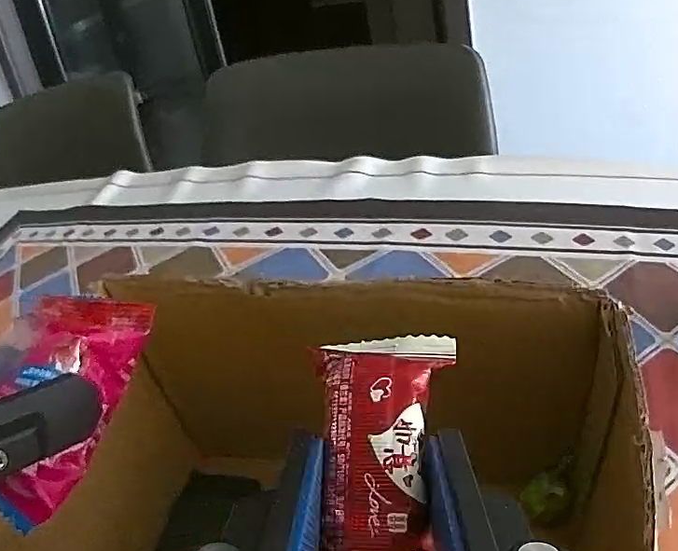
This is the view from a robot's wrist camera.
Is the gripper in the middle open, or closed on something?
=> It is closed on a red wrapped snack.
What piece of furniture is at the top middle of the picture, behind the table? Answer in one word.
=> Chair
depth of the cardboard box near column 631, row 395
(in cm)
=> 16.0 centimetres
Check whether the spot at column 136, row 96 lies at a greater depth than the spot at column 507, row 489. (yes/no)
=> yes
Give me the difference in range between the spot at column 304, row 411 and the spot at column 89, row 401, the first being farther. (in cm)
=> 14.3 centimetres
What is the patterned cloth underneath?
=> The patterned cloth is under the open cardboard box.
